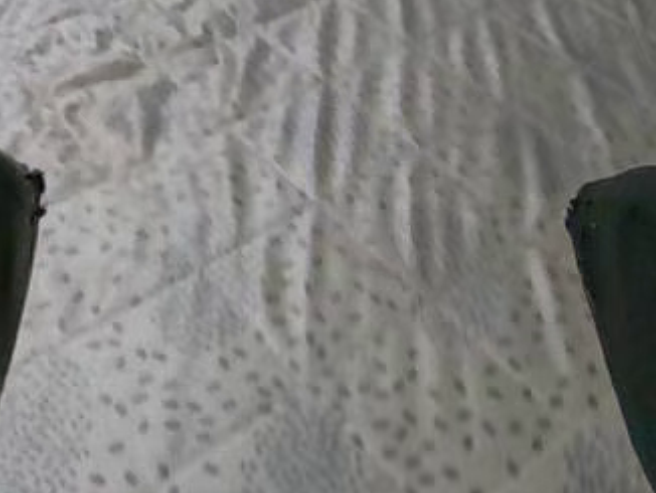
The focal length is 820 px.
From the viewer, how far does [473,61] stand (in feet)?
2.25

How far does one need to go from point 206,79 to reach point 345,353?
10.29 inches

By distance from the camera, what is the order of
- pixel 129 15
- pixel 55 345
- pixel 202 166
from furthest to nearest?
1. pixel 129 15
2. pixel 202 166
3. pixel 55 345

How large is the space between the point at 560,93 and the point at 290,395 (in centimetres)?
36.1

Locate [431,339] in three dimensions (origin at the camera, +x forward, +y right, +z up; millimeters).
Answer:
(494, 59, -52)

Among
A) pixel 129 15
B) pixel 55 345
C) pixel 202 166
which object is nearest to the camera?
pixel 55 345

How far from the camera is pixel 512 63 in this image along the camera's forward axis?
0.69m

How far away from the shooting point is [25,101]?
585 millimetres

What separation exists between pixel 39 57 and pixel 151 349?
0.949 ft

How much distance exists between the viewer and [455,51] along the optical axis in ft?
2.27

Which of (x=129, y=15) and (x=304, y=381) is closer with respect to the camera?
(x=304, y=381)

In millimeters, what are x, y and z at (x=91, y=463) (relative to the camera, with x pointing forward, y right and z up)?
(417, -119, -108)

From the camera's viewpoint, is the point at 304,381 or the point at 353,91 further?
the point at 353,91

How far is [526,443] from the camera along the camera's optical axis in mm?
460

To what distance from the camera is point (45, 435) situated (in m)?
0.42

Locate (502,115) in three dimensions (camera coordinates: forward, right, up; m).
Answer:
(0.642, 0.133, 0.102)

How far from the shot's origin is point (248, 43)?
2.174ft

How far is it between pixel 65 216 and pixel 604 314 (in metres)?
0.46

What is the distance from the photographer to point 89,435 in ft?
1.40

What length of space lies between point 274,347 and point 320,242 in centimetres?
8.6

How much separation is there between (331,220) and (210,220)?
0.08 metres

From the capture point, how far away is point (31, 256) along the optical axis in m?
0.10

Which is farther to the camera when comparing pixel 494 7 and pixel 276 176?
pixel 494 7
